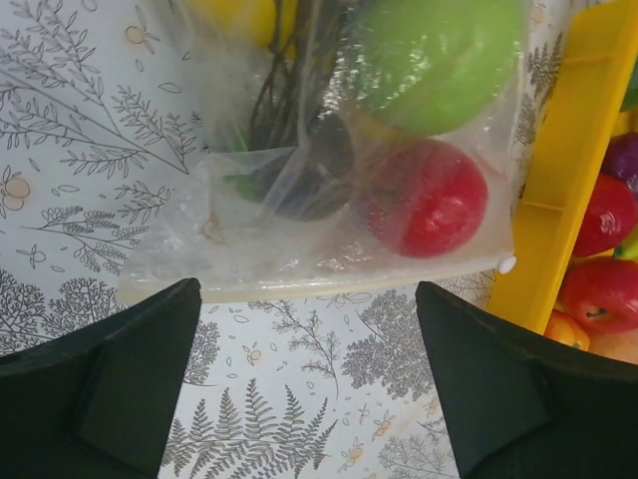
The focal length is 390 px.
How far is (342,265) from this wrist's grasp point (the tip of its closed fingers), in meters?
0.08

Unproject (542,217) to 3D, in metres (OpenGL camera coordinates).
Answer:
(0.202, 0.023, -0.339)

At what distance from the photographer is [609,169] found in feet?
1.17

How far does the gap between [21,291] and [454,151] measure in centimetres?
24.5

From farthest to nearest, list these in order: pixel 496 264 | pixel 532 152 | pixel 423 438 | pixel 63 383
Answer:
1. pixel 423 438
2. pixel 532 152
3. pixel 496 264
4. pixel 63 383

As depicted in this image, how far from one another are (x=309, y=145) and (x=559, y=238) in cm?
26.3

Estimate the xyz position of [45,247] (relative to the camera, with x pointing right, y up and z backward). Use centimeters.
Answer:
(-14.1, -0.3, -20.6)

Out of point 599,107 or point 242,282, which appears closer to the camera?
point 242,282

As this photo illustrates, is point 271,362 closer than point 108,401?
No

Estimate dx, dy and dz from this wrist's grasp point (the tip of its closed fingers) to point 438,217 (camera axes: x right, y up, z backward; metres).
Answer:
(0.074, 0.033, -0.074)

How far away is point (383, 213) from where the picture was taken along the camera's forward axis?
219 mm

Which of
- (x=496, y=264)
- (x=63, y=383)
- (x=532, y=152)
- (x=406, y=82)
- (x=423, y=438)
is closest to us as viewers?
(x=63, y=383)

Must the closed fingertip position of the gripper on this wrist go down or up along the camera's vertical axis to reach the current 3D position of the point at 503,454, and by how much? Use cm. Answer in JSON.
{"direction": "down", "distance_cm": 2.9}

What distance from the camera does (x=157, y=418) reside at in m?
0.11

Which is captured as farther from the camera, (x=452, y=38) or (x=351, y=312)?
(x=351, y=312)

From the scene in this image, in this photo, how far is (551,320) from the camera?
0.35 meters

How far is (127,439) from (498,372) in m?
0.09

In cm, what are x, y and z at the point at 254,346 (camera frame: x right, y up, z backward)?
(-4.0, -7.4, -27.8)

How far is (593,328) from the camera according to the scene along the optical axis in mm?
412

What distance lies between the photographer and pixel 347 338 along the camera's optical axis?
31.5 centimetres

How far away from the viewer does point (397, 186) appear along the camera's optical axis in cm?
20.8

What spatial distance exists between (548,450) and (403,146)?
139 mm

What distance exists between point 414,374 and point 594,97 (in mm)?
278

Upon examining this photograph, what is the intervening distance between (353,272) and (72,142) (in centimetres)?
16.7

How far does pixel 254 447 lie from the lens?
301 millimetres

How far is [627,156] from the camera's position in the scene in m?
0.35

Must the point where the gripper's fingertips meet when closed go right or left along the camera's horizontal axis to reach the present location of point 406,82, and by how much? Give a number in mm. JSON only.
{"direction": "right", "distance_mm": 38}
